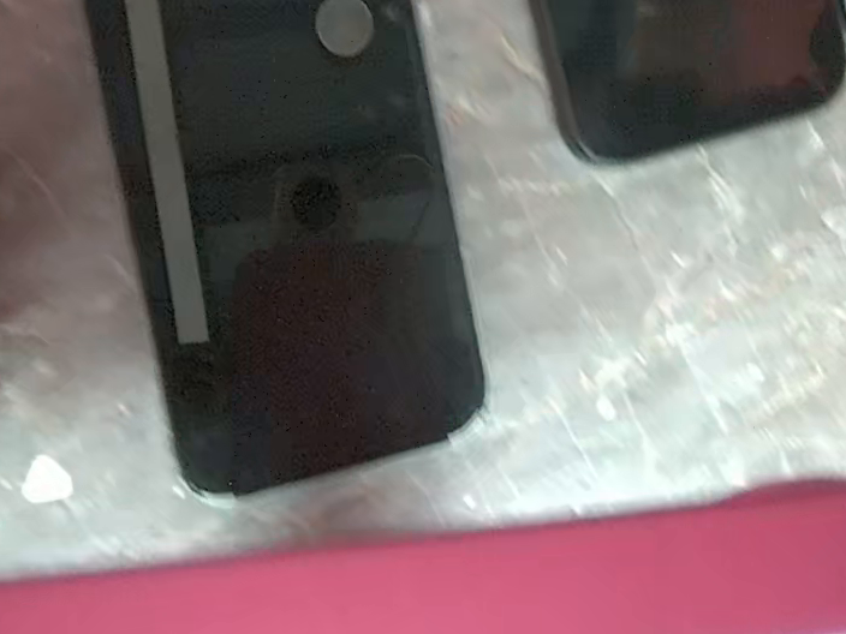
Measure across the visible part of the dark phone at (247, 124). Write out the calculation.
True span ~ 6.8 cm
Edge pixels: (115, 152), (425, 87)
Apparent span = sqrt((425 - 115)**2 + (152 - 87)**2) = 317 px
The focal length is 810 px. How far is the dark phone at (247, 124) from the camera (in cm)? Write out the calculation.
Depth = focal length * true span / apparent span = 810 * 6.8 / 317 = 17.4 cm
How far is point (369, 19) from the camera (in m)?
0.178
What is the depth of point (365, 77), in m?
0.178
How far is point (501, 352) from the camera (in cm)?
18.9
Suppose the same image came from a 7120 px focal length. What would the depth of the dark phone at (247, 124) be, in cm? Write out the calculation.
Depth = focal length * true span / apparent span = 7120 * 6.8 / 317 = 152.7 cm
